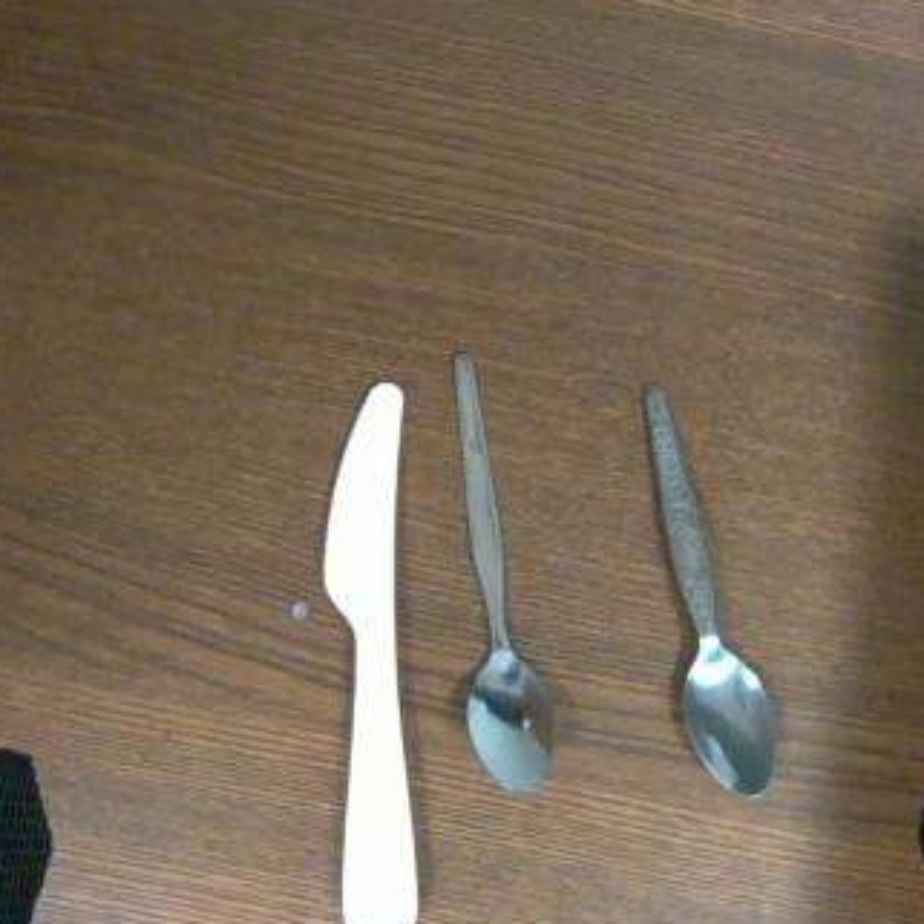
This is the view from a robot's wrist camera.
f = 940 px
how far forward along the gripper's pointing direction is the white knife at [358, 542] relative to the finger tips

around 19.2 cm

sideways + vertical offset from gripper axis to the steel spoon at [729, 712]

right: 7.6 cm, down: 12.8 cm

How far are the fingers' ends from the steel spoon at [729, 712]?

around 22.1 cm

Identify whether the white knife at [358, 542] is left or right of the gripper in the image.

left

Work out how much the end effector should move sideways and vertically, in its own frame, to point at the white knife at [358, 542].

left: 4.3 cm, down: 8.3 cm

